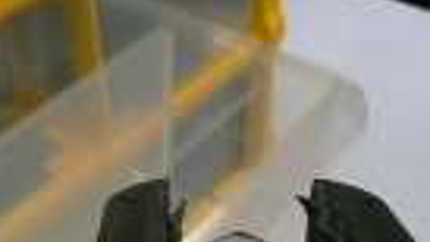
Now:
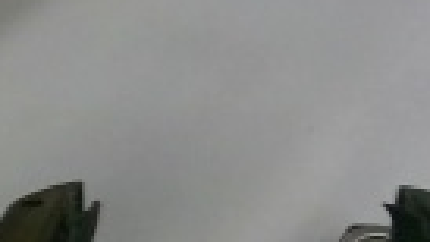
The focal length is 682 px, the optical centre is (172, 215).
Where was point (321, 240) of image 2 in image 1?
out of view
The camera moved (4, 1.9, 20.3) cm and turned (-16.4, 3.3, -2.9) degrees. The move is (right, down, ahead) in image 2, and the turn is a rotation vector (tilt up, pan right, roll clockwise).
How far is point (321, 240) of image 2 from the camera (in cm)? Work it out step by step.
In image 1: out of view, so can't triangulate
Depth ≈ 14.2 cm
